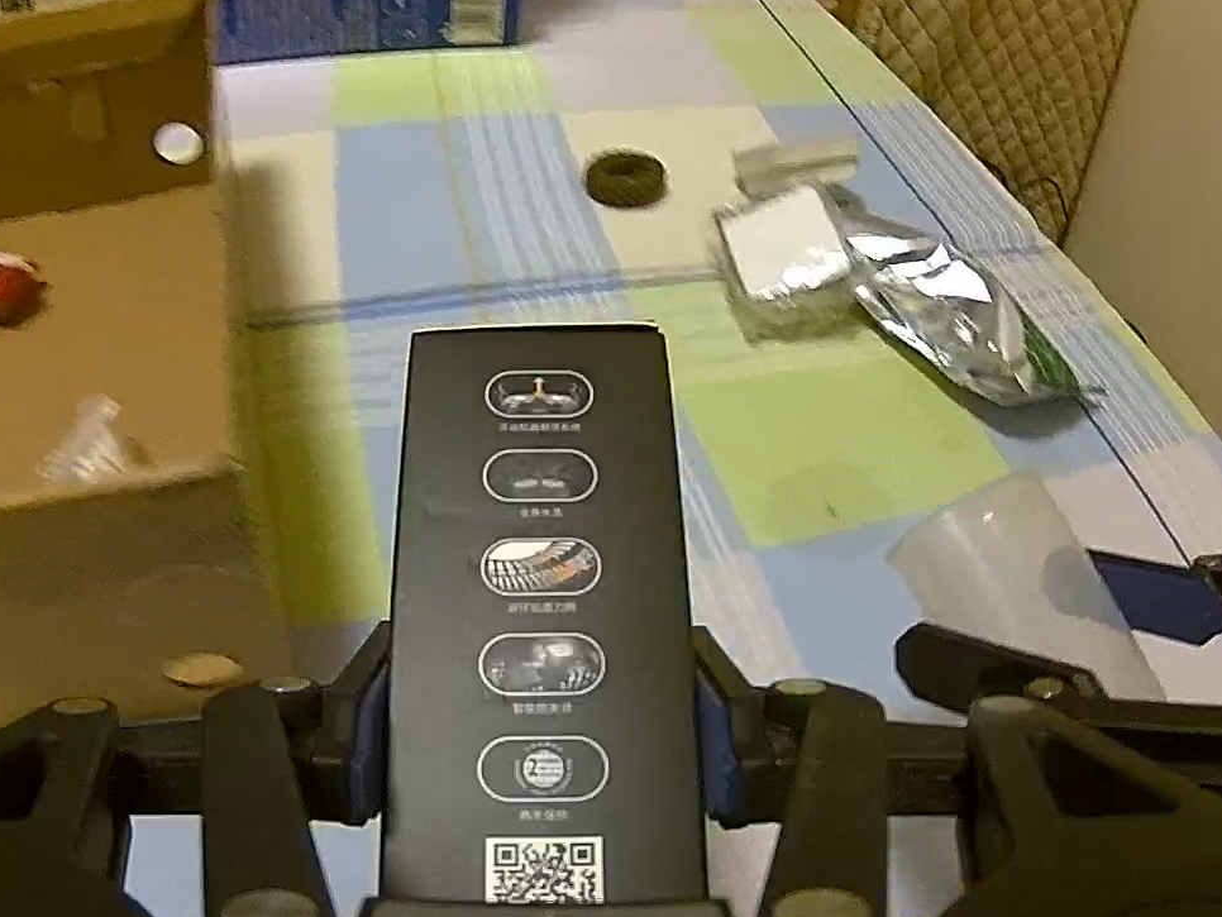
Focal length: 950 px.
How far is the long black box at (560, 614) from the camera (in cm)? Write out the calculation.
Physical size: about 4.1 cm
Edges: (392, 614), (688, 614)
Size in pixels = 688 - 392 = 296 px
Depth = focal length * physical size / size in pixels = 950 * 4.1 / 296 = 13.2 cm
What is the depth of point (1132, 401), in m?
0.463
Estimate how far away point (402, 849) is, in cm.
11.0
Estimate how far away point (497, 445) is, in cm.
14.3
